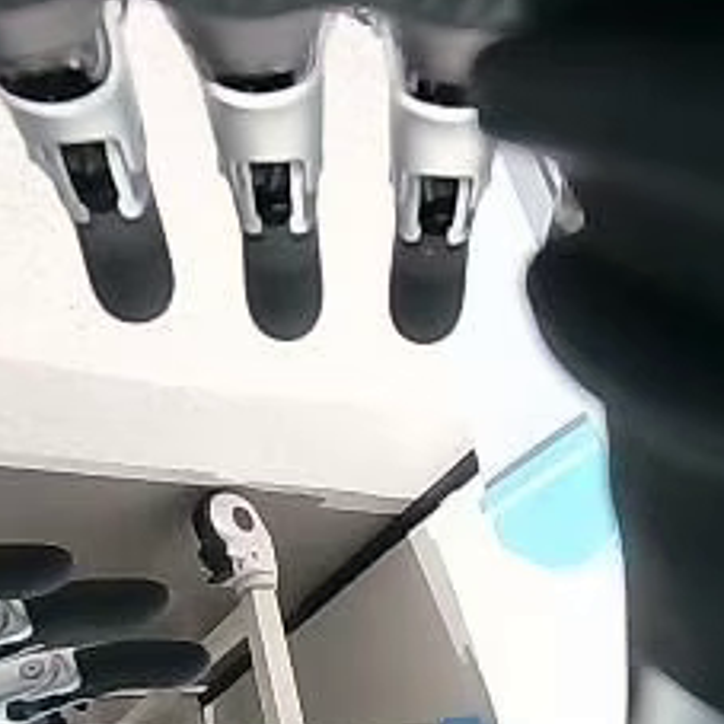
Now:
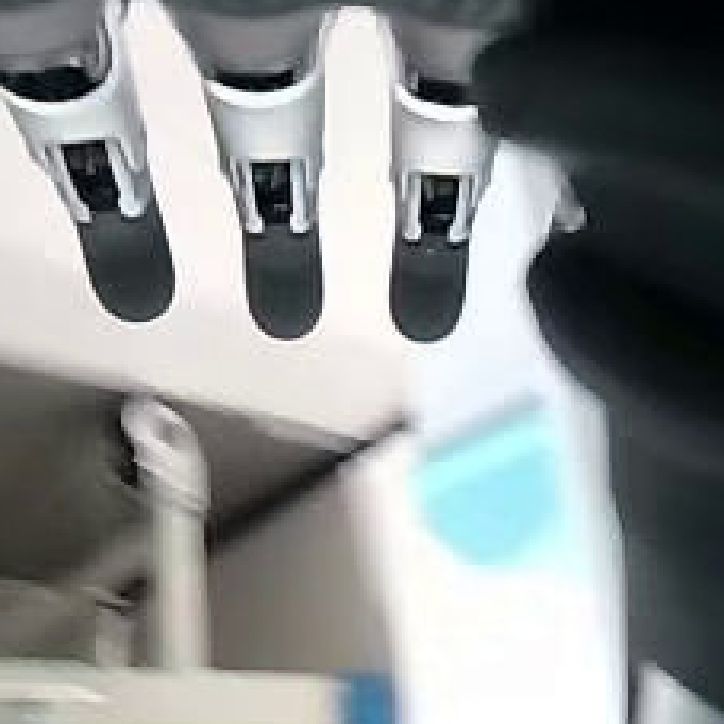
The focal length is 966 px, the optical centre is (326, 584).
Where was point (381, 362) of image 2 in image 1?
[430, 427]
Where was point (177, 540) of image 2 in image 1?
[260, 615]
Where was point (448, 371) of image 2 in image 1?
[517, 419]
